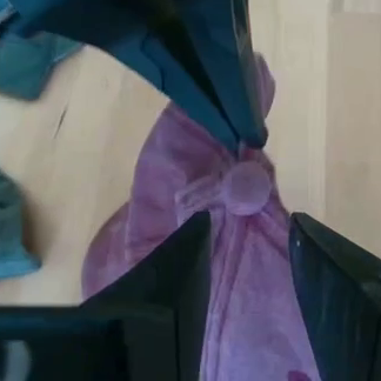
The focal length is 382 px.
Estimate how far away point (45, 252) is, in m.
0.318
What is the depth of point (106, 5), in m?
0.101
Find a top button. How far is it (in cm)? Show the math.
Location: (246, 187)
Endpoints: (245, 162), (245, 215)
Span in the image = 215 - 162 = 53 px
Real span ≈ 1.8 cm
Distance = focal length · real span / span in the image = 382 · 1.8 / 53 = 13.0 cm
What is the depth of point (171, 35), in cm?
11.7
